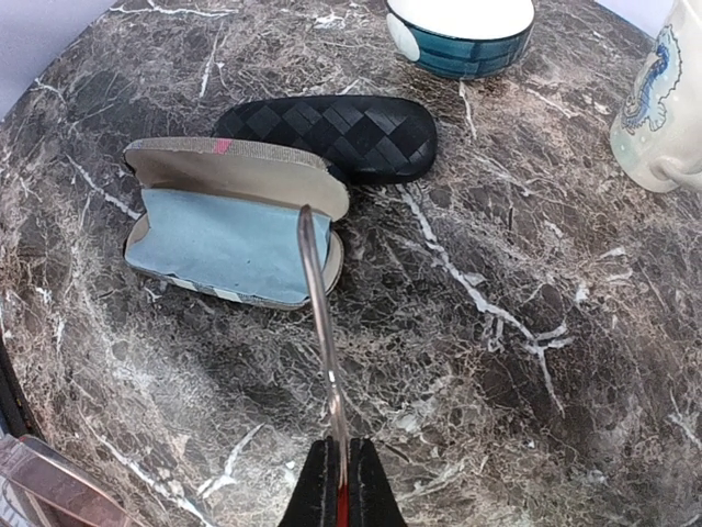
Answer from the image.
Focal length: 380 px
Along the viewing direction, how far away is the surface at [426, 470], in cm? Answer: About 19.5 centimeters.
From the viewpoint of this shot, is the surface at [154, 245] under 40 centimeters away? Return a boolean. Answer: True
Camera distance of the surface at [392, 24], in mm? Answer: The surface at [392, 24] sits about 234 millimeters away.
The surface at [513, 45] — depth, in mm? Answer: 211 millimeters.
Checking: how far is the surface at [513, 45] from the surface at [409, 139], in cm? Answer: They're about 10.8 centimeters apart.
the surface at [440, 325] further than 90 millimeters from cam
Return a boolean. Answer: True
